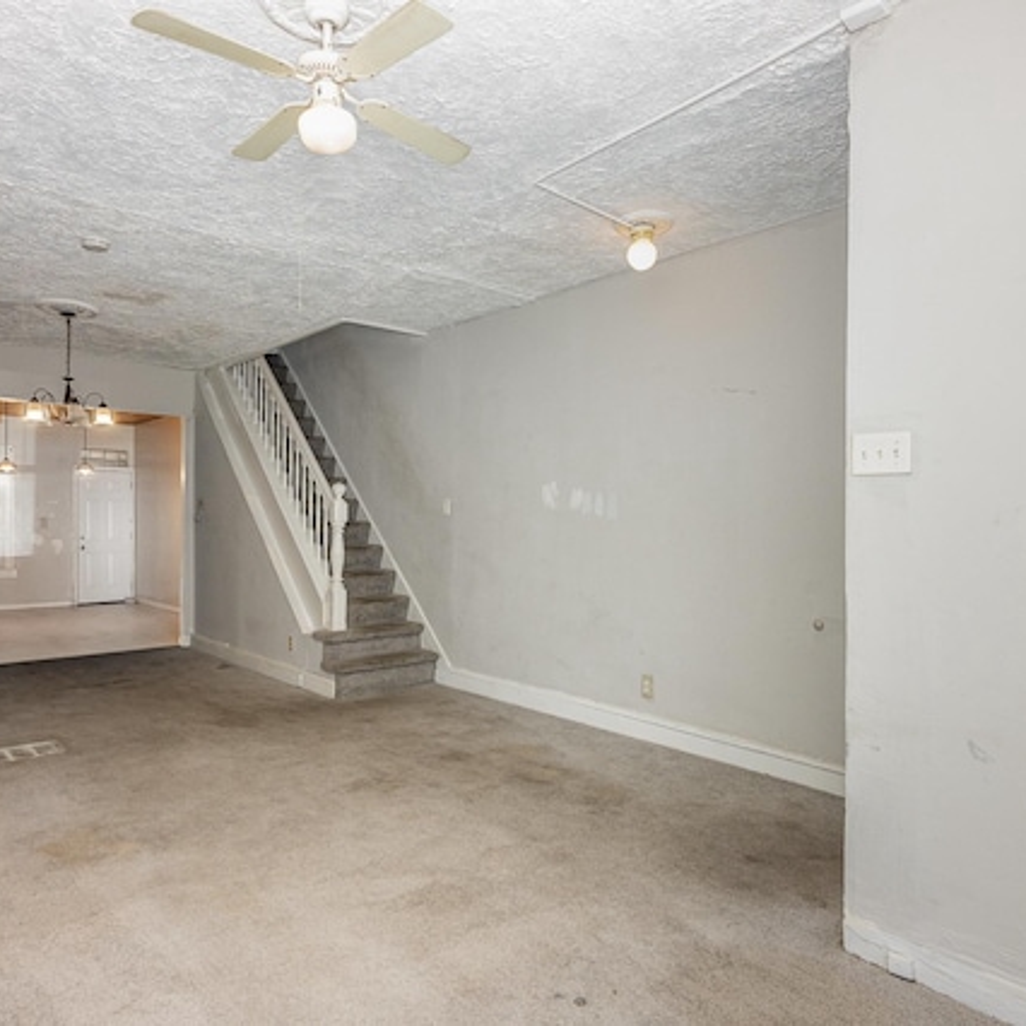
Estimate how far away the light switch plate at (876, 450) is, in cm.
210.4
